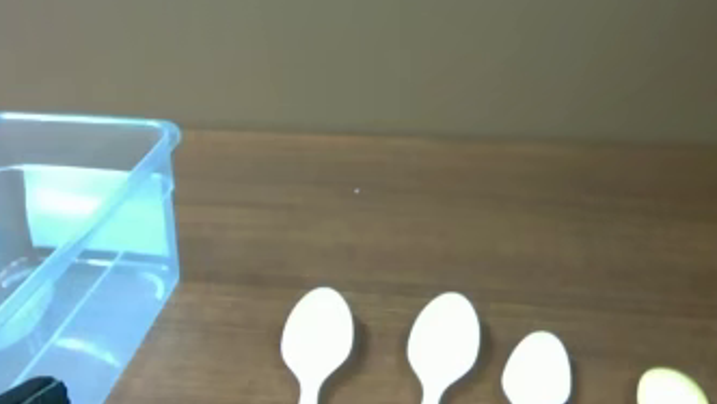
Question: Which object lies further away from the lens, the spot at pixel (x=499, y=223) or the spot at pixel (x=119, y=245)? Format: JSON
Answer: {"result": "spot at pixel (x=499, y=223)"}

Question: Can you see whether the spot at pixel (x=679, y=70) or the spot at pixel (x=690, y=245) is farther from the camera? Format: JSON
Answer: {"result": "spot at pixel (x=679, y=70)"}

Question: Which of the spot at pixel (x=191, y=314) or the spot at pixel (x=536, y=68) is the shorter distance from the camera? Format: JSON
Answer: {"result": "spot at pixel (x=191, y=314)"}

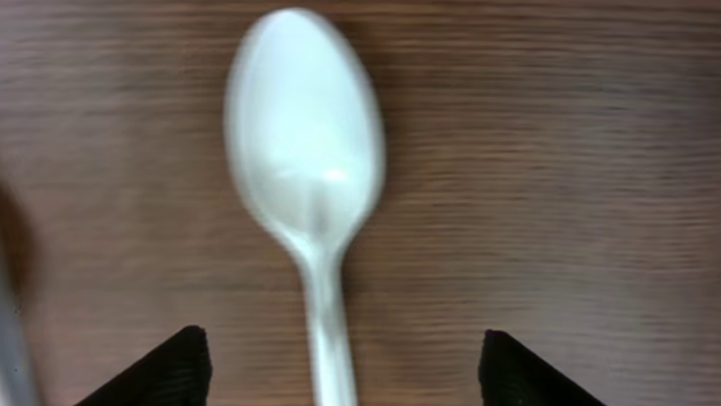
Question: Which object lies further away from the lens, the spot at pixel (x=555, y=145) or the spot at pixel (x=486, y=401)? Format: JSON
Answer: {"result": "spot at pixel (x=555, y=145)"}

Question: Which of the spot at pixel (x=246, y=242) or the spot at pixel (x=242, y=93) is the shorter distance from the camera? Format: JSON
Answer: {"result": "spot at pixel (x=242, y=93)"}

